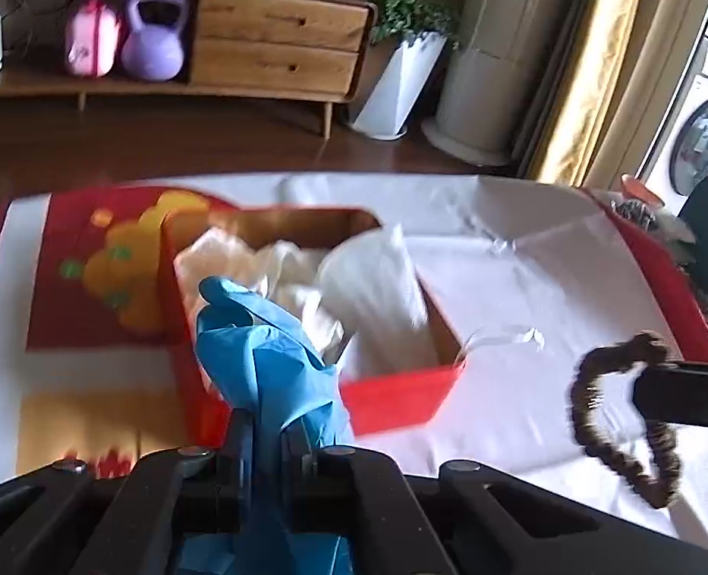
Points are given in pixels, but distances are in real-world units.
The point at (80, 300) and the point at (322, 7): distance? Approximately 1.36 m.
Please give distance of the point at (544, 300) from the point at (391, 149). Approximately 1.41 m.
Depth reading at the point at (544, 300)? Approximately 0.57 m.
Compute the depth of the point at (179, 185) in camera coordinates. Approximately 0.55 m.
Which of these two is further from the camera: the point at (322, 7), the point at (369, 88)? The point at (369, 88).
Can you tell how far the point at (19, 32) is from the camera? Approximately 1.45 m.
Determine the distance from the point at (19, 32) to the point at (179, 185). Approximately 1.44 m.
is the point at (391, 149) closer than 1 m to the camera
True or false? False.
